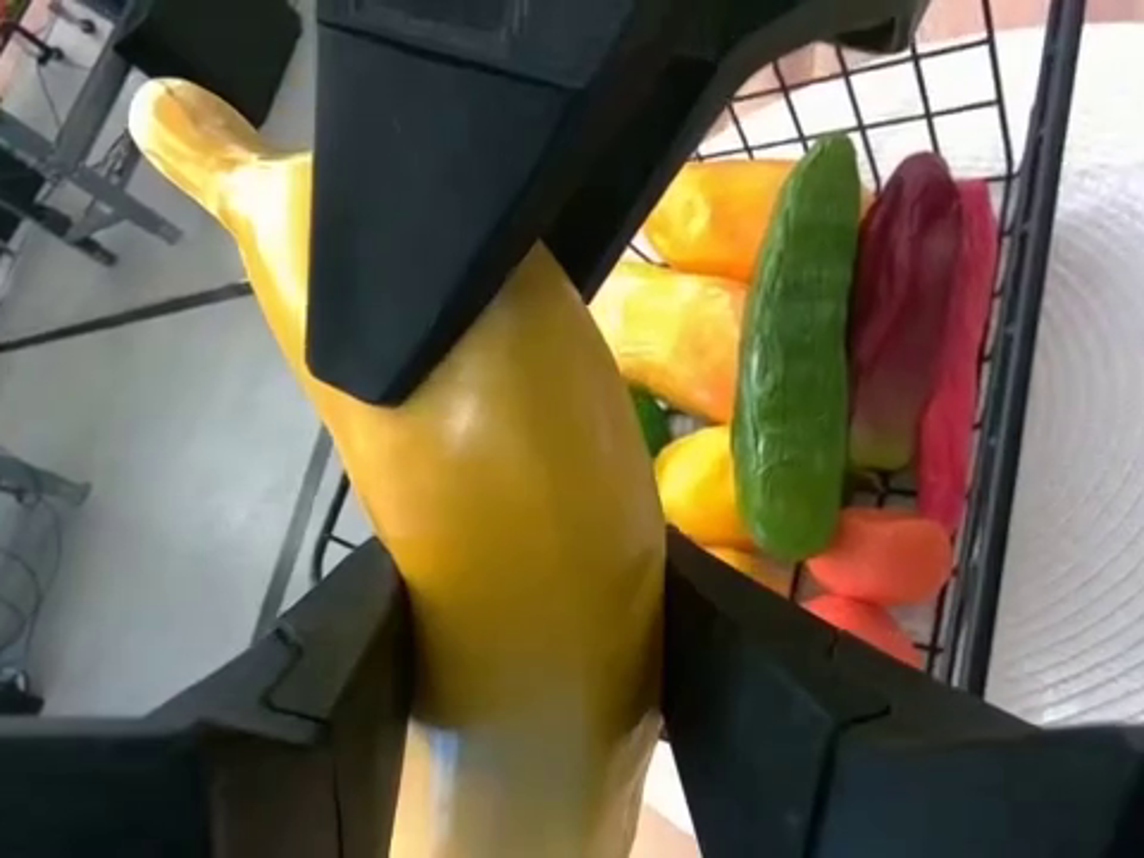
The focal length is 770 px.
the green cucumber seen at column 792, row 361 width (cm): 3
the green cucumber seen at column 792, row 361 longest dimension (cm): 15
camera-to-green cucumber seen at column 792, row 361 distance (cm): 27
